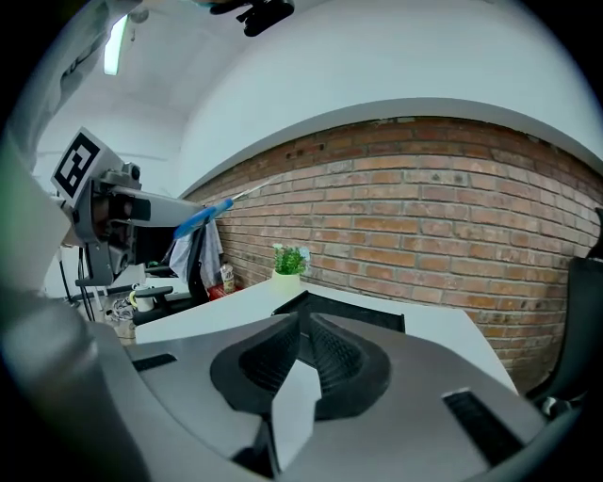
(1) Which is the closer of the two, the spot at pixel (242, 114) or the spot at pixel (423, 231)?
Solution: the spot at pixel (423, 231)
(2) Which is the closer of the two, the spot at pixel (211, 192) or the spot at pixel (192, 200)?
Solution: the spot at pixel (211, 192)
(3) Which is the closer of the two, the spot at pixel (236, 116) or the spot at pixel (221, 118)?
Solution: the spot at pixel (236, 116)
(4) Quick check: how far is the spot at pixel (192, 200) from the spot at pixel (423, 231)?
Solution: 247.1 centimeters
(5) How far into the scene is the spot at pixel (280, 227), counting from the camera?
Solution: 77.1 centimeters
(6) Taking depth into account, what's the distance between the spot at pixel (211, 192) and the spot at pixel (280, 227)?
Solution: 108.0 centimeters
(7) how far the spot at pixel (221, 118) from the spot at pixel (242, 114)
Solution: 38.8 centimeters
